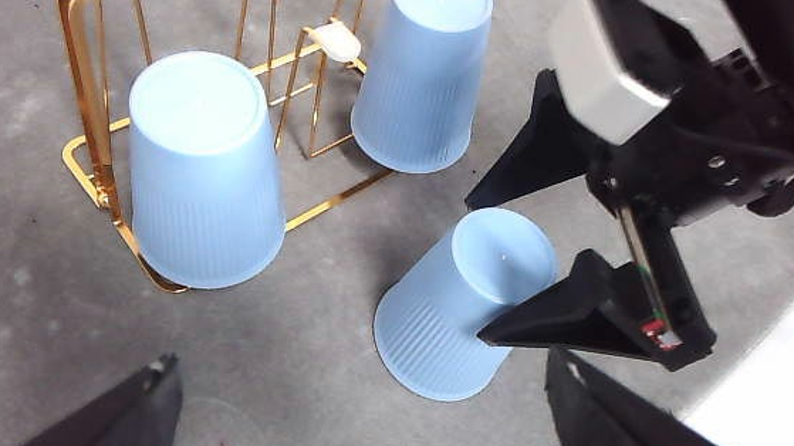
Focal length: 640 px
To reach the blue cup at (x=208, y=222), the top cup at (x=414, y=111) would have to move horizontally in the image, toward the left.
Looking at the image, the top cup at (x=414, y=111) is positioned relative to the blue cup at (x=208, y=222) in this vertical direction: up.
